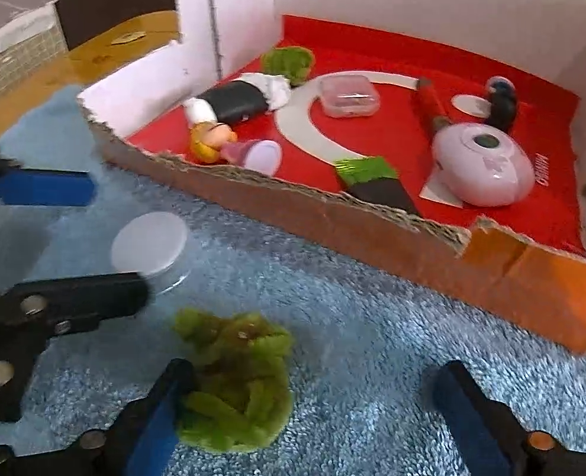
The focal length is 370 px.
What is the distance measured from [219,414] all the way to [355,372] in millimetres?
47

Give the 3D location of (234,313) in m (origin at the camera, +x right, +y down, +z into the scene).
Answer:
(-0.022, 0.027, 0.131)

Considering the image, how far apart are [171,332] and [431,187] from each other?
0.130m

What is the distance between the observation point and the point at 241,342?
0.100 metres

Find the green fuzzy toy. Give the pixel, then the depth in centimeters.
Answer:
(235, 382), 9.6 centimeters

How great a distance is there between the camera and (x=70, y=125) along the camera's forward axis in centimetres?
24.5

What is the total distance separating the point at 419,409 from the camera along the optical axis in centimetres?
10.2

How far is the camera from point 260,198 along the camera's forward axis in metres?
0.132

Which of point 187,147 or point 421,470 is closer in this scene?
point 421,470

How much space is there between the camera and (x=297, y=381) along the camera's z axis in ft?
0.369

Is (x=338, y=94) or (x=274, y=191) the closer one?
(x=274, y=191)

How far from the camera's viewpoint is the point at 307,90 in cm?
23.5

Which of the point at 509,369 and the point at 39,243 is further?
the point at 39,243

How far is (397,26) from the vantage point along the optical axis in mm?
242

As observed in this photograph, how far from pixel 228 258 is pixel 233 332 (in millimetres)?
51

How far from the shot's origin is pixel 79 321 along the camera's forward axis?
101 millimetres

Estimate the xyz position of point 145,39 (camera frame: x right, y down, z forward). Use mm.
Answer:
(-192, -258, 394)

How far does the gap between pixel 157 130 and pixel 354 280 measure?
0.502ft
